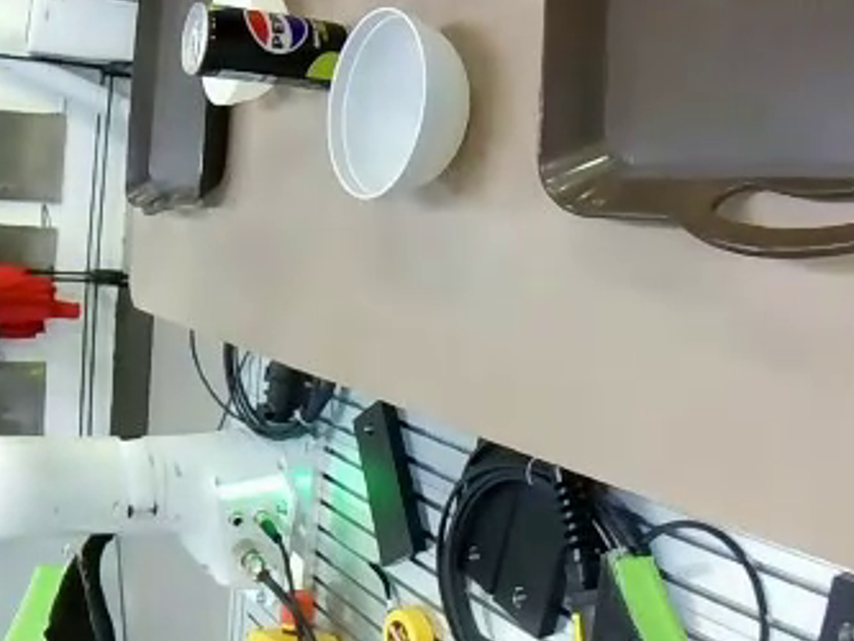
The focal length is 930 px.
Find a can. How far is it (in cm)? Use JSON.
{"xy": [234, 42], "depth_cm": 60.8}
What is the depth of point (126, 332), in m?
4.336
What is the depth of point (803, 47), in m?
0.317
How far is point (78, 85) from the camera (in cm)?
395.5
